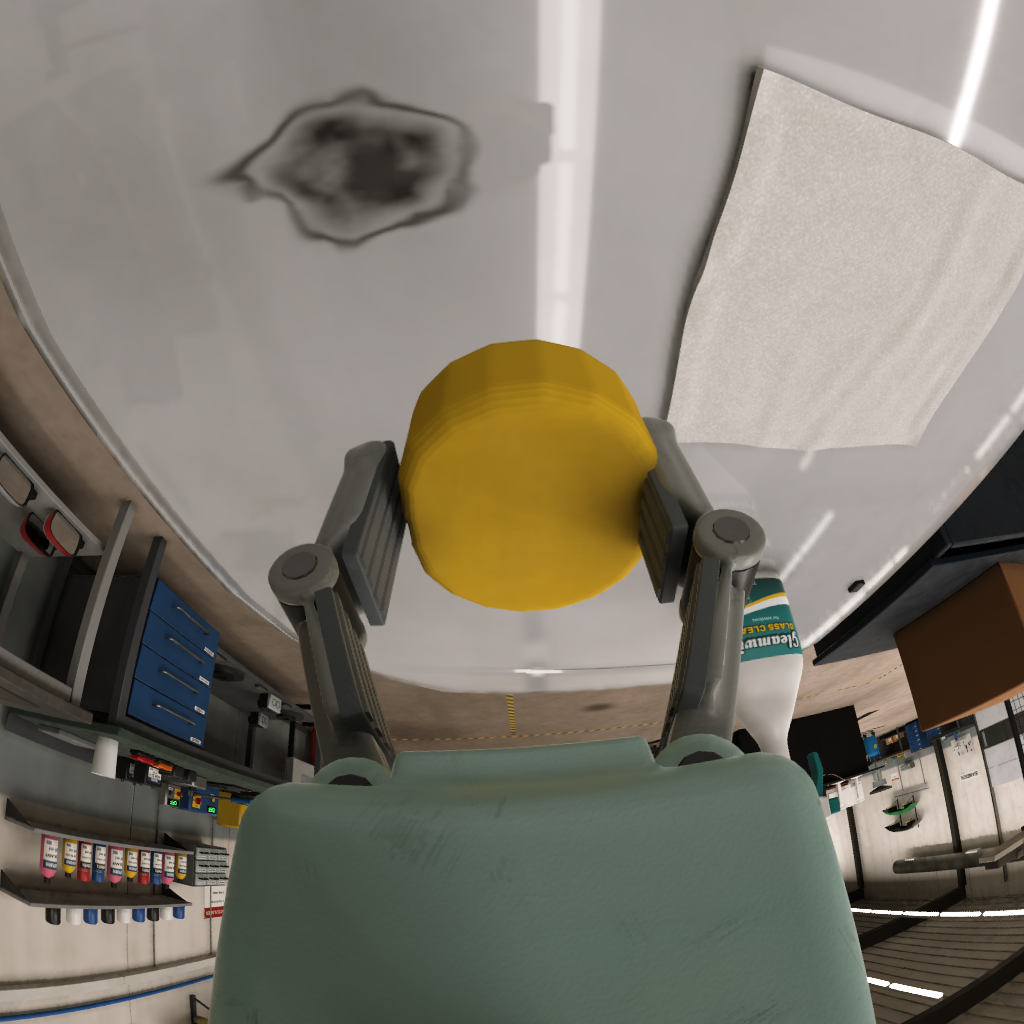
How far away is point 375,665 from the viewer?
0.693m

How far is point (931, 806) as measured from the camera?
11.011 metres

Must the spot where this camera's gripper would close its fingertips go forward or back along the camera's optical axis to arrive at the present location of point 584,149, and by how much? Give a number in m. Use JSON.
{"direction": "forward", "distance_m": 0.055}

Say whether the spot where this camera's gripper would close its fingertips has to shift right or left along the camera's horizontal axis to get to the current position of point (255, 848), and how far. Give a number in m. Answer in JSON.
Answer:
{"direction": "left", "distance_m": 0.029}

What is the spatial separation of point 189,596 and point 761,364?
2.857 m

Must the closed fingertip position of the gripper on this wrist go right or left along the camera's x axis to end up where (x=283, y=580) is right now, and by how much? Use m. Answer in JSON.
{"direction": "left", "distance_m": 0.045}

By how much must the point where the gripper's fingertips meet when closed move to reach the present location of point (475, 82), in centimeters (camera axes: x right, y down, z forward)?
(-1.5, -16.7, 2.9)

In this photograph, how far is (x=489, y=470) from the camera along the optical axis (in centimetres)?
11.6

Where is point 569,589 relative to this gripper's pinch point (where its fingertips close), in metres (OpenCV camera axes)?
(0.015, 0.027, 0.007)

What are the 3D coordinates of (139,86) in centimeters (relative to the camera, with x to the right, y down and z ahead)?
(-16.0, -18.3, 13.6)

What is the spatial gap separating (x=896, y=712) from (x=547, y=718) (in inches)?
383.41

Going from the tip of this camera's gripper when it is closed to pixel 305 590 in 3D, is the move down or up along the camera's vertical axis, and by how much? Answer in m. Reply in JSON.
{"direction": "down", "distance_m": 0.021}

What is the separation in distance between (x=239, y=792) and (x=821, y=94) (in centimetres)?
355.0

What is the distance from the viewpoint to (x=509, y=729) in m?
5.057

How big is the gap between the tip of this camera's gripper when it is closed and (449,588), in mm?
32

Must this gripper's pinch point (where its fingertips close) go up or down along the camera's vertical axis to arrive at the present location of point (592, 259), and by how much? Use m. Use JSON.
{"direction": "up", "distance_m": 0.118}

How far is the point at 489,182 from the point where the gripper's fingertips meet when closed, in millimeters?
156

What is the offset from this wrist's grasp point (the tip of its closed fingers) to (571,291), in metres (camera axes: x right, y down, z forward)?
(0.030, -0.107, 0.118)

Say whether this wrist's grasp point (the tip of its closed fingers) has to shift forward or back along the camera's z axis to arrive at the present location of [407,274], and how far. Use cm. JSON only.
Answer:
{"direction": "forward", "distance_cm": 10.4}

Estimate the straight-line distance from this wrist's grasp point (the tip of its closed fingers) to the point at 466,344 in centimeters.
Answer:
16.9
